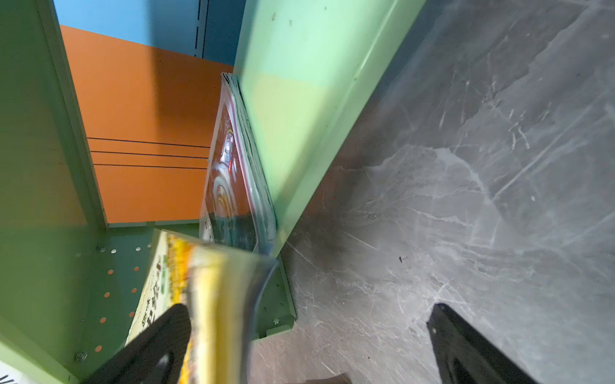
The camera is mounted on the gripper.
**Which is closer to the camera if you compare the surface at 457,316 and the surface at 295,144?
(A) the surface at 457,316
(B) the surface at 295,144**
(A) the surface at 457,316

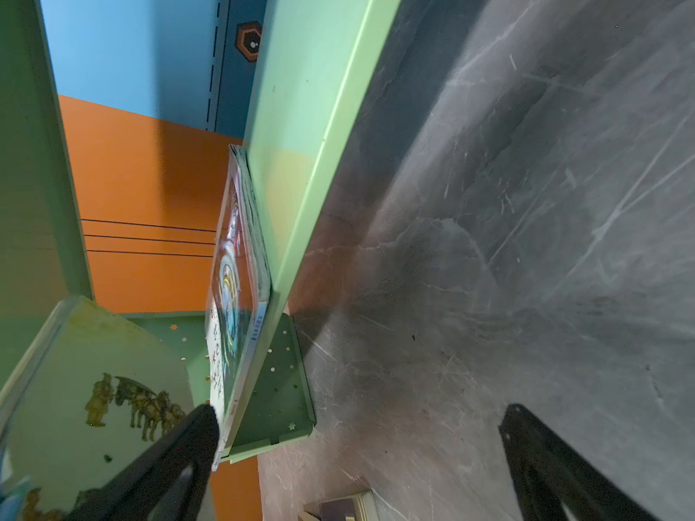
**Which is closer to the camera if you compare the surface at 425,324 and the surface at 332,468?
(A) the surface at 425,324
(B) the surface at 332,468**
(A) the surface at 425,324

